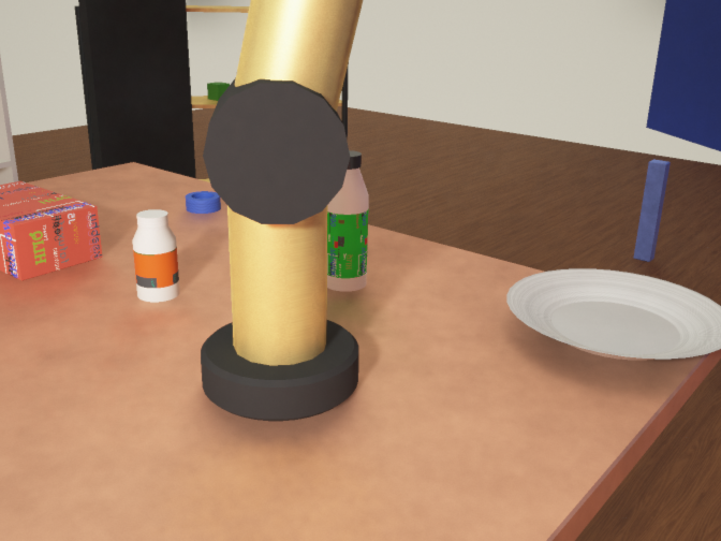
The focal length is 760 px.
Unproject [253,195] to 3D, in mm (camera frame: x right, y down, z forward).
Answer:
(-72, -50, 513)

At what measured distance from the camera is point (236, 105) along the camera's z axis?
0.490 metres

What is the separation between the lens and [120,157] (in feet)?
7.779

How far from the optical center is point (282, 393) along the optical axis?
55.7cm

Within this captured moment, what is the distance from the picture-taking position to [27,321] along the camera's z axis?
0.723m

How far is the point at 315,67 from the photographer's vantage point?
19.87 inches

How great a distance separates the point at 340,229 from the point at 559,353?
25.3 cm

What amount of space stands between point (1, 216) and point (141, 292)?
0.189m

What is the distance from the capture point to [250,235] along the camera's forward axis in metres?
0.545

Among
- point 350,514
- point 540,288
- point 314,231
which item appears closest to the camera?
point 350,514

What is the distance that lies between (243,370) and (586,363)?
0.303 meters

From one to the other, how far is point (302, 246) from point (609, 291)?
39.4 cm

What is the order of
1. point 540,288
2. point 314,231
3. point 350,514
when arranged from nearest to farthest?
point 350,514 → point 314,231 → point 540,288

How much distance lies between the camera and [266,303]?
1.838 ft

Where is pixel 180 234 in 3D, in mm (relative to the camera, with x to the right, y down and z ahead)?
(-230, -46, 972)

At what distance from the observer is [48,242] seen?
2.720 ft

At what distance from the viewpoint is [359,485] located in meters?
0.499

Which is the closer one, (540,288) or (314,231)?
(314,231)

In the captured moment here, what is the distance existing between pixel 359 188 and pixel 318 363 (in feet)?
0.823

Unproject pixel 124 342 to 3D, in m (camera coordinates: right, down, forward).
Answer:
(-0.212, 0.065, 0.685)

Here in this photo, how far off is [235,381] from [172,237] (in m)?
0.253

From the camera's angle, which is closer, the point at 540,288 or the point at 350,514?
the point at 350,514
